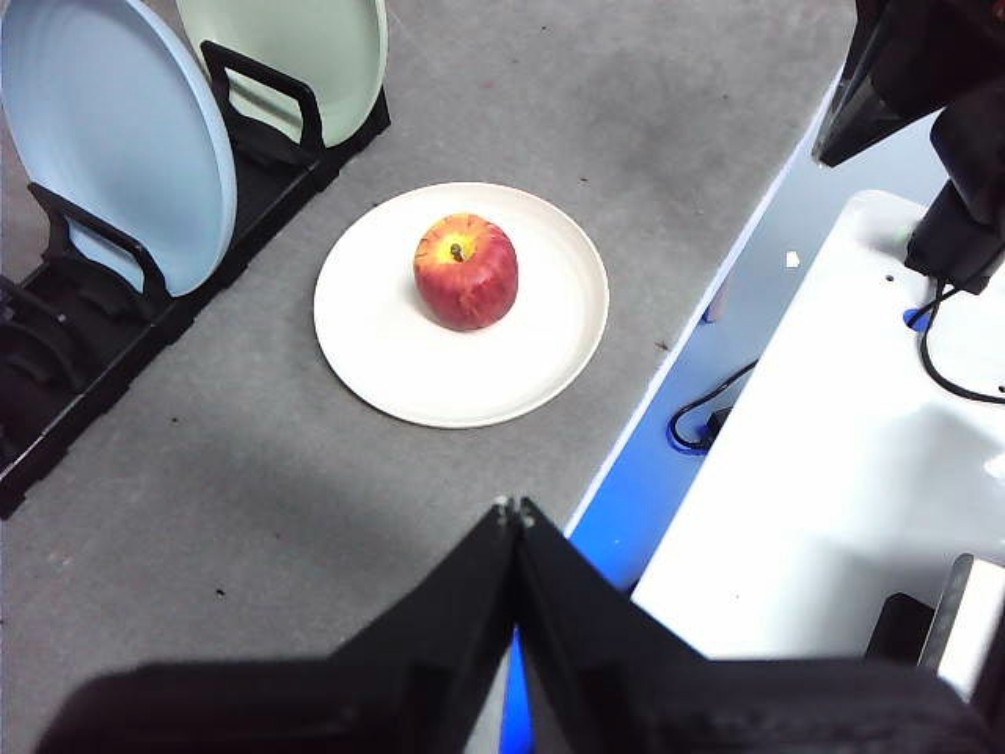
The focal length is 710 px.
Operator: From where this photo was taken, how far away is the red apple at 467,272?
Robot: approx. 0.46 metres
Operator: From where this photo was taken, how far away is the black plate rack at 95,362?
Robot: approx. 0.47 metres
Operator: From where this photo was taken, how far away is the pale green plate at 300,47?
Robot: approx. 0.54 metres
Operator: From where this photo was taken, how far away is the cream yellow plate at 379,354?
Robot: approx. 0.49 metres
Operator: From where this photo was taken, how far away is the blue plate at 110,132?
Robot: approx. 0.47 metres
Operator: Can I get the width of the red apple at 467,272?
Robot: approx. 0.07 metres
